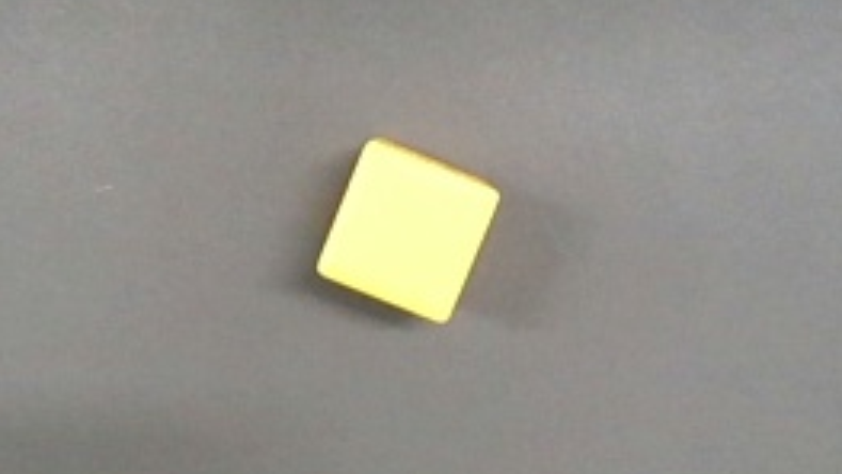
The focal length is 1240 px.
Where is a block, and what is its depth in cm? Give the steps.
Pixel: (404, 235)
Edge pixels: (379, 306), (437, 160)
Span in pixels = sqrt((437 - 379)**2 + (306 - 160)**2) = 157 px
True span ~ 5.4 cm
Depth = focal length * true span / span in pixels = 1240 * 5.4 / 157 = 42.6 cm
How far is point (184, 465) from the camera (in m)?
0.504
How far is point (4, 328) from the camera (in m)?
0.495
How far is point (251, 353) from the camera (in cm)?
49.4
